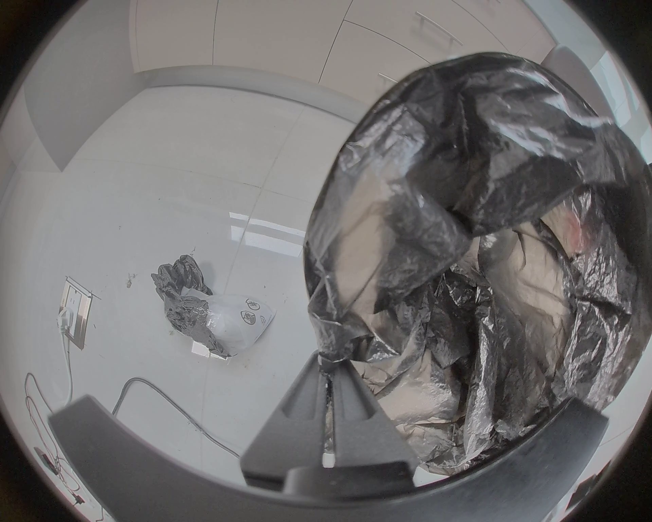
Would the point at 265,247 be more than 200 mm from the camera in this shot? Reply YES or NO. YES.
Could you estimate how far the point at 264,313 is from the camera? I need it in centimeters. 25.4 cm.
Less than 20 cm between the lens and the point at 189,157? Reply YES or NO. NO.
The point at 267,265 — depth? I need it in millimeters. 306 mm.
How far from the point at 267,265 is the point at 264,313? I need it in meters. 0.089 m.
